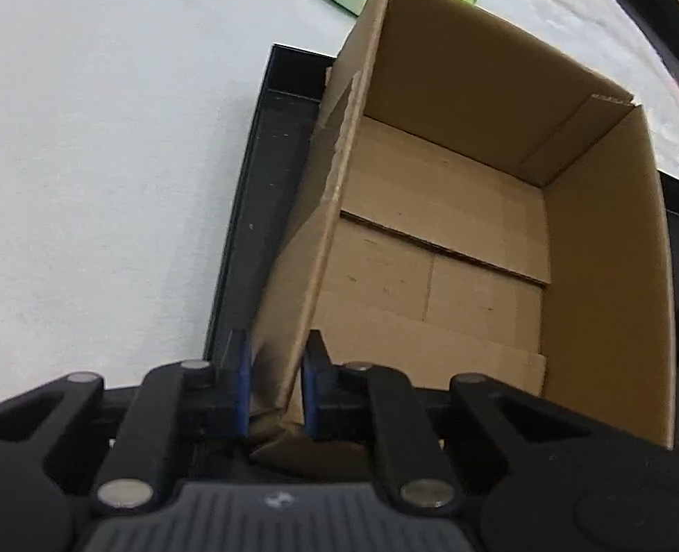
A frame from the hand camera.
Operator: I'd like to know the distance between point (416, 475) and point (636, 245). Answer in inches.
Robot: 7.6 inches
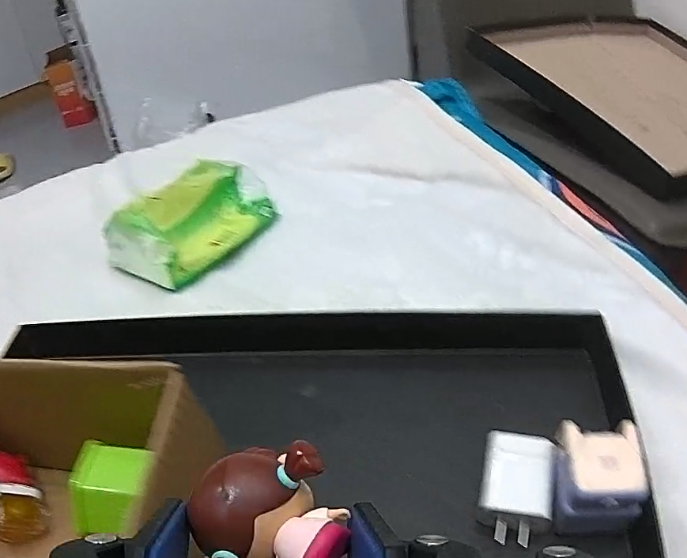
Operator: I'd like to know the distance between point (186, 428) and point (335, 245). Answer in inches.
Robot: 10.9 inches
